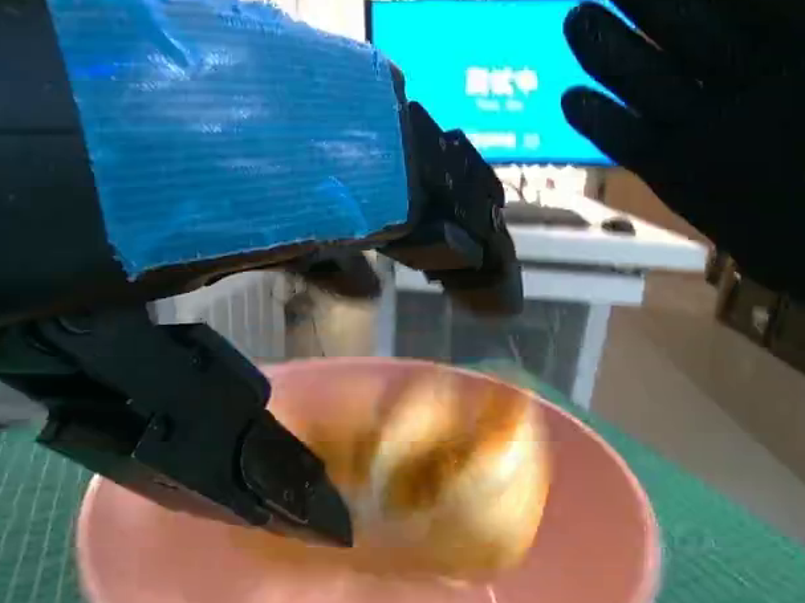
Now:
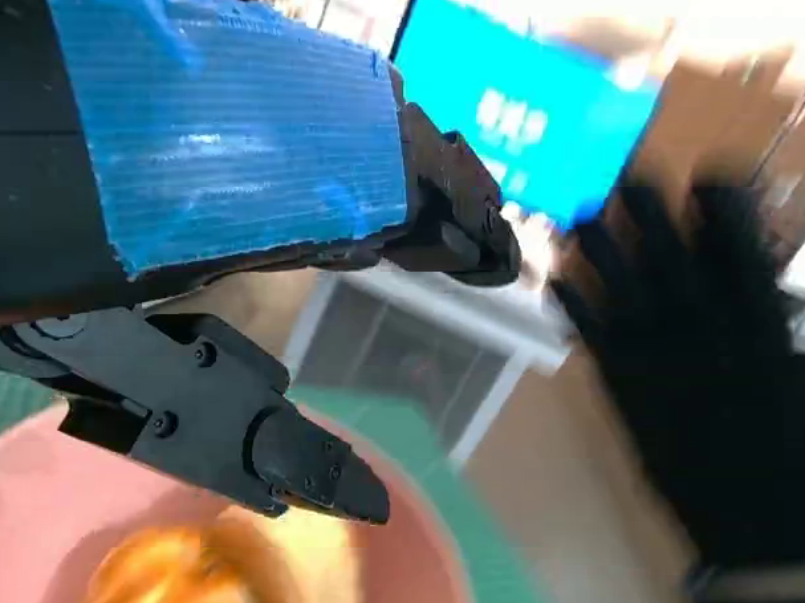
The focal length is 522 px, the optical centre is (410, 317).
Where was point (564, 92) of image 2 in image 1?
[542, 35]
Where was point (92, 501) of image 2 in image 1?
hidden
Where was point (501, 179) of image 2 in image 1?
[514, 142]
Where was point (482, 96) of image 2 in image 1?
[466, 72]
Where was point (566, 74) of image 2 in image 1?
[538, 18]
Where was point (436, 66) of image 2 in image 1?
[414, 64]
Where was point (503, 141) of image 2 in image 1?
[501, 105]
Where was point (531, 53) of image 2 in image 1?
[496, 14]
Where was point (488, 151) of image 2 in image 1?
[491, 121]
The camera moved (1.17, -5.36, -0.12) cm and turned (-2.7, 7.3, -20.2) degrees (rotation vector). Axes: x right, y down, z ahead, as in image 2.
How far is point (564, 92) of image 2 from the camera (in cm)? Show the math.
Match in image 1: (542, 35)
Lens distortion: small
Without the rotation = (542, 35) rotated by (2.7, -7.3, 20.2) degrees = (568, 65)
Disparity in y = 65 - 92 = -27 px
Pixels from centre = 65 - 317 = -252 px
Depth = (focal length * move down - pixels from centre * move ahead) / disparity = (522 * (-5.36) - (-252) * (-0.12)) / (-27) = (-2797.92 - 30.24) / (-27) = -2828.16 / (-27) = 104.7 cm
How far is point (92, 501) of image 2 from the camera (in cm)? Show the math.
Match in image 1: hidden, so can't triangulate
Estimated depth ~ 23.4 cm
